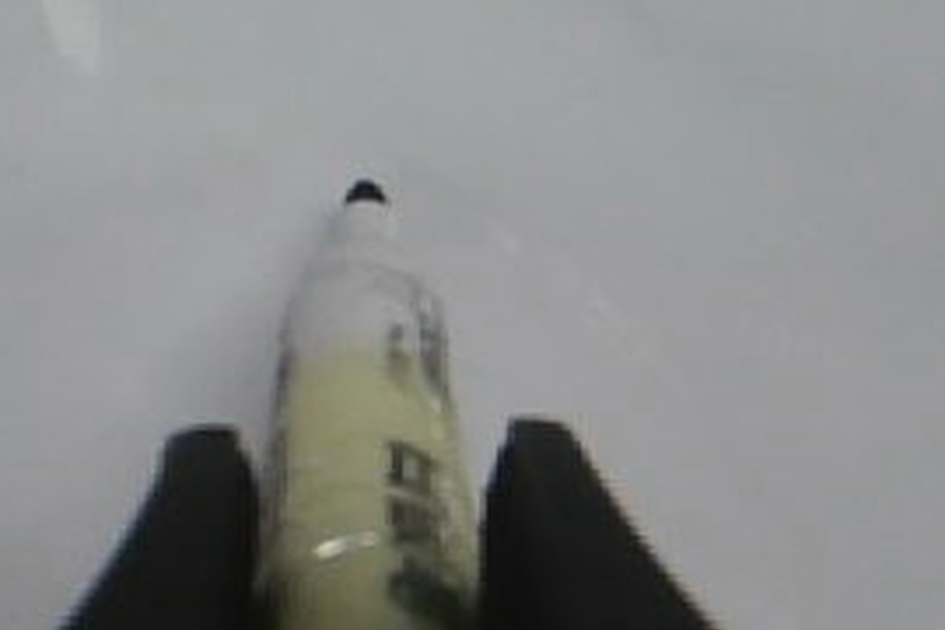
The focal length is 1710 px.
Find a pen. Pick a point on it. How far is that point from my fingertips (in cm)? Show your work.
Where the fingertips would meet: pixel (398, 561), depth ≈ 11.7 cm
Pen: pixel (369, 519), depth ≈ 10.1 cm
Ahead = object depth - fingertip depth = 10.1 - 11.7 = -1.6 cm
Right of the fingertips ≈ -0.2 cm
Down from the fingertips ≈ -0.7 cm
Distance = √(ahead² + right² + down²) = √((-1.6)² + (-0.2)² + (-0.7)²) = 1.8 cm
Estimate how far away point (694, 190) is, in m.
0.19
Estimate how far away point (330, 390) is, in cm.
11.0
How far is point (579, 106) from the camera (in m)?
0.20
